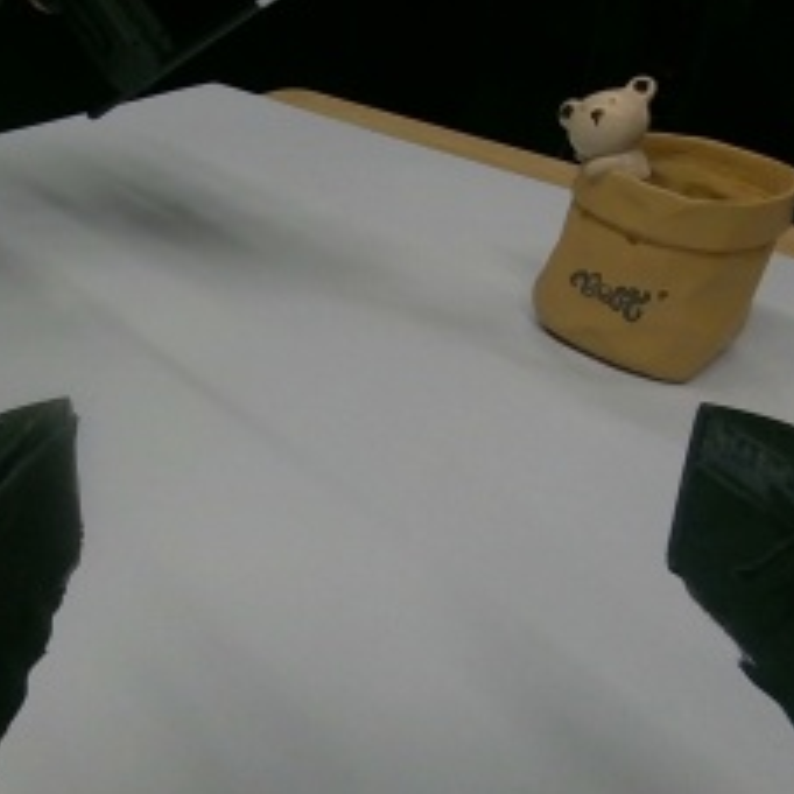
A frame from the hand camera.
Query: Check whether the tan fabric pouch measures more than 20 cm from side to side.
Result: No
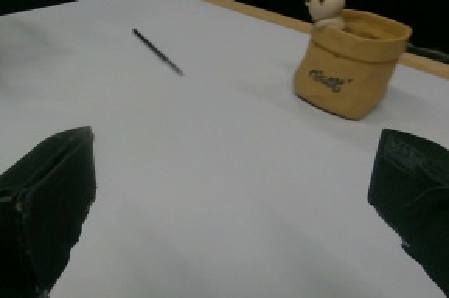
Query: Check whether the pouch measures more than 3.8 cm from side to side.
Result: Yes
